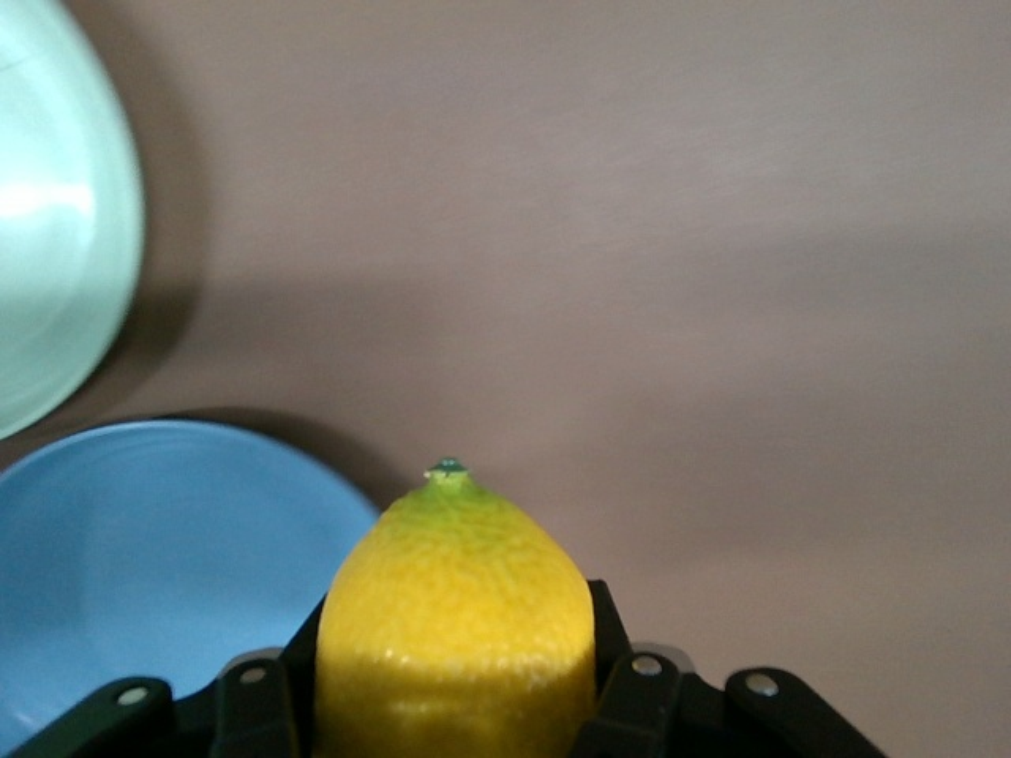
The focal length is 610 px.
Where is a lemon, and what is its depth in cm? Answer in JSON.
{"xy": [454, 643], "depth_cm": 9.9}
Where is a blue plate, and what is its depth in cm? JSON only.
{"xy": [169, 548], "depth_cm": 25.9}
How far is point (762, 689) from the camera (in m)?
0.103
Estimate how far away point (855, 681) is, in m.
0.311
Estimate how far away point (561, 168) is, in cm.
24.1
